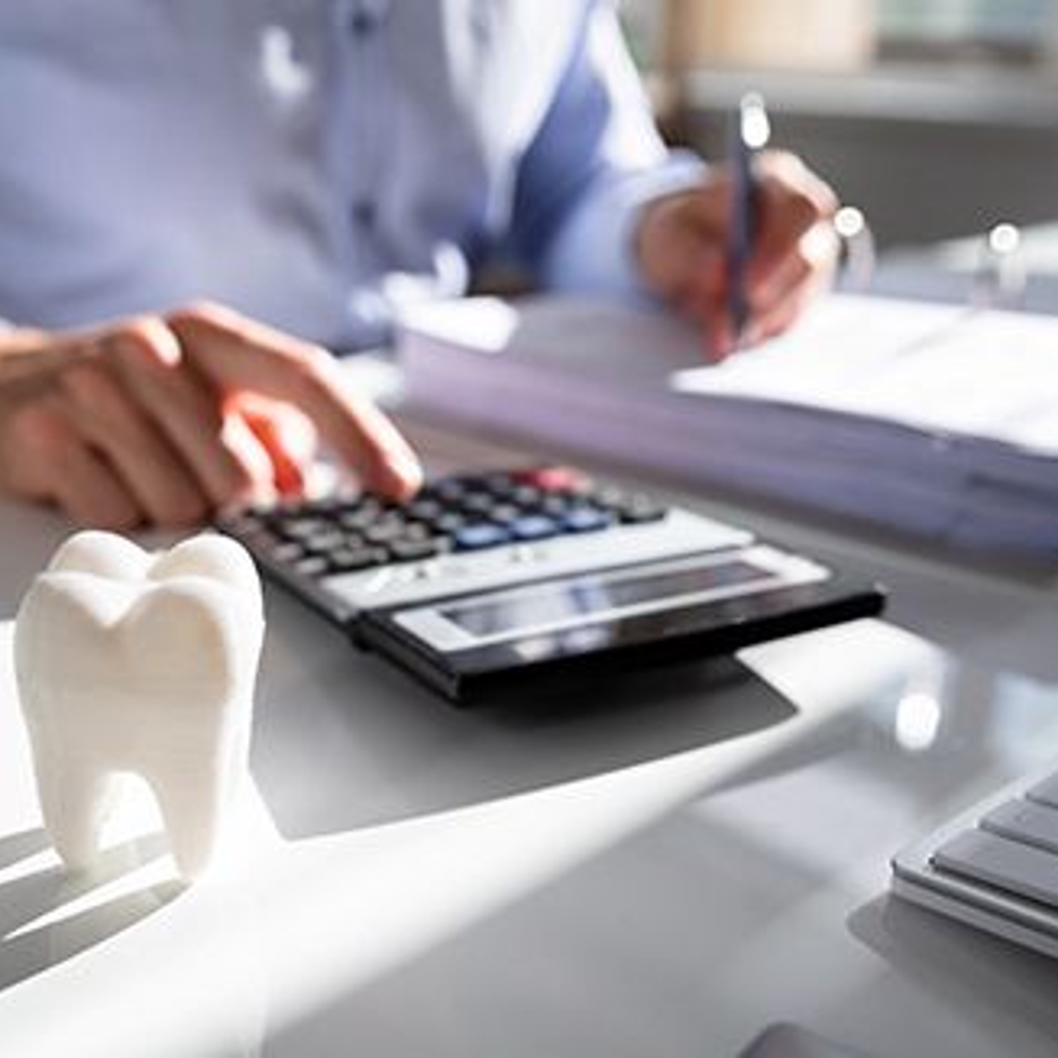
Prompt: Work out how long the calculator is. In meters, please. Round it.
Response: About 0.17 m, I think.

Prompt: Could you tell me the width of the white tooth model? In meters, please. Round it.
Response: It's about 0.05 m across.

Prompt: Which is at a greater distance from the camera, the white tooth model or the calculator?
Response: The calculator, it's more distant.

